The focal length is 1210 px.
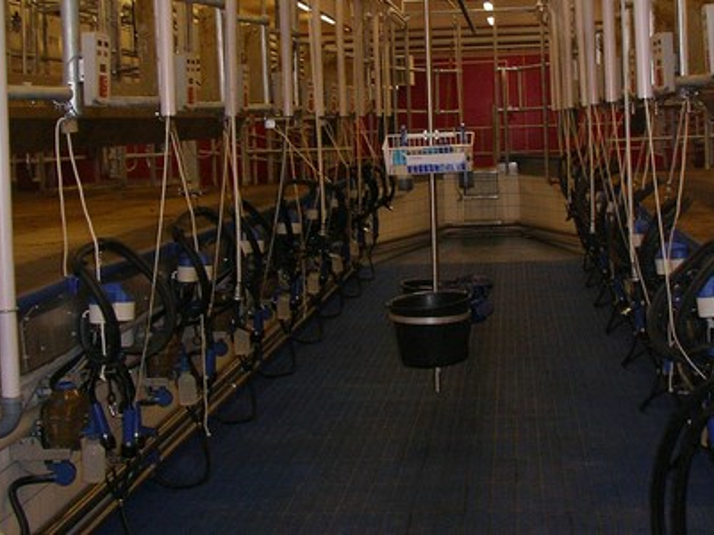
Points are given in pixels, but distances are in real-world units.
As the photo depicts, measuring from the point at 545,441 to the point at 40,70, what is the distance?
365cm

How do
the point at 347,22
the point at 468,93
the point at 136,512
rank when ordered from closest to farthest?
the point at 136,512 < the point at 347,22 < the point at 468,93

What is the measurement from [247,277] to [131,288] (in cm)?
126

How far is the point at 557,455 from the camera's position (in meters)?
4.45

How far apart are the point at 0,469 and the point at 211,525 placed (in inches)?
31.7

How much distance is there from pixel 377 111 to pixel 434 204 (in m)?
3.83

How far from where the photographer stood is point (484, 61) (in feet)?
52.9

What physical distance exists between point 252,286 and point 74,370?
1986 millimetres

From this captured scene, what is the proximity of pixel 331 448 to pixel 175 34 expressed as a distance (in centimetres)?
188

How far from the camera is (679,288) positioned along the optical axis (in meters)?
3.99

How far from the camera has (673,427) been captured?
2.80 meters

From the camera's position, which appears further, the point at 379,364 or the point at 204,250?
the point at 379,364

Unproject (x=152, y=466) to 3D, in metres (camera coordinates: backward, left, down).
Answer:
(-4.44, 0.74, 0.73)

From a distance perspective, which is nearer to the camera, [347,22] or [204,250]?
[204,250]

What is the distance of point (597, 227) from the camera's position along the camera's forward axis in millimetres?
6853

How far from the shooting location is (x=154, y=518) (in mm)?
4017

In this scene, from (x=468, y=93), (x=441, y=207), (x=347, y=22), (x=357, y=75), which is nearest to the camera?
(x=357, y=75)

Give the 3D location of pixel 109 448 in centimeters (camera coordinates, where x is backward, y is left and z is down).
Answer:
(-353, 71, 52)

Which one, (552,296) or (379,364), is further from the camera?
(552,296)

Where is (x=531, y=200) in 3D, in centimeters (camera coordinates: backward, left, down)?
(-1286, -186, -72)

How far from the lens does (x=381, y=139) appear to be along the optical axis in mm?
9627

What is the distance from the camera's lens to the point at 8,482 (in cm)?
337

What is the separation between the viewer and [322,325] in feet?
24.0
